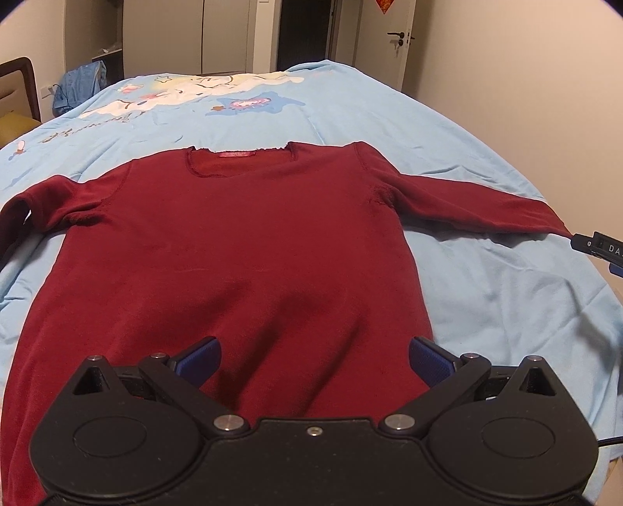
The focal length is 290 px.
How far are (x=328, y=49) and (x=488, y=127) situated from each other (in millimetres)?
3195

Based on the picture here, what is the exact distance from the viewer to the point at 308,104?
727 millimetres

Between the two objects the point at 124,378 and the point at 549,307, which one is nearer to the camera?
the point at 124,378

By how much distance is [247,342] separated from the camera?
187 millimetres

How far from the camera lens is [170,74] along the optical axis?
4.172 ft

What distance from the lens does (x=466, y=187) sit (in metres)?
0.402

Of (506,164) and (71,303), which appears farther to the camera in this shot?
(506,164)

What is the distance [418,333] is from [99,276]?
0.293 meters

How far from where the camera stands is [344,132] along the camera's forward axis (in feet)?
1.866

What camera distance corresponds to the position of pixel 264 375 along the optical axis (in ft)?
0.590

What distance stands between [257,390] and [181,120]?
0.727 meters

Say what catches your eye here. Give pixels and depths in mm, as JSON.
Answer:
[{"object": "light blue cotton sheet", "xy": [487, 304], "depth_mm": 257}]

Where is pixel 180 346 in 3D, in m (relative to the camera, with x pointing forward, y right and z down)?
(0.183, -0.095, 0.053)

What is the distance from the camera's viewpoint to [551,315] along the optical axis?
259mm

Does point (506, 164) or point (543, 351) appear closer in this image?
point (543, 351)

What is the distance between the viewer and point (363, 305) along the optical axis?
0.741ft

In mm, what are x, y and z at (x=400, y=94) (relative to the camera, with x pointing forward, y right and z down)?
(824, 271, -588)

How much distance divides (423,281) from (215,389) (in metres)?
0.203
